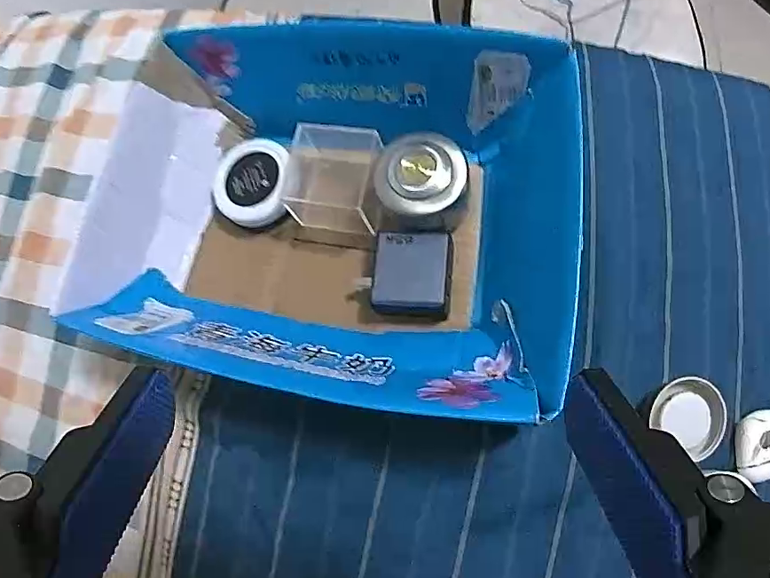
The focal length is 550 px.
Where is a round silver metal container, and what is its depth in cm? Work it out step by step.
Position in the image: (423, 171)
Endpoints: (373, 177), (467, 177)
Size in pixels = 467 - 373 = 94 px
True size: about 6.6 cm
Distance from the camera = focal length * true size / size in pixels = 550 * 6.6 / 94 = 38.6 cm
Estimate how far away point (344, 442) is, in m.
0.378
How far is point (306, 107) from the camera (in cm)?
44.2
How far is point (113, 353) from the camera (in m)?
0.434
